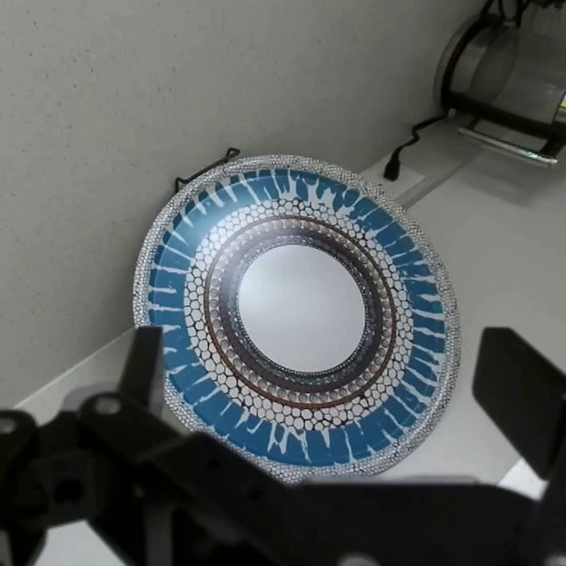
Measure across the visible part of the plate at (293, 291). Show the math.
Physical span ≈ 42.3 cm
Edges: (148, 233), (448, 397)
Apparent span = √((448 − 148)² + (397 − 233)²) = 342 px
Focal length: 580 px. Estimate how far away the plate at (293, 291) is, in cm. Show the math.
Depth = focal length × physical span ÷ apparent span = 580 × 42.3 ÷ 342 = 71.7 cm
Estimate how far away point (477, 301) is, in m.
0.87
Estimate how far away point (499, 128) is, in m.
1.07
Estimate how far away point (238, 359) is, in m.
0.69
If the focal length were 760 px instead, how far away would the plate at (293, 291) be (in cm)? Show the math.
Depth = focal length × physical span ÷ apparent span = 760 × 42.3 ÷ 342 = 94.0 cm
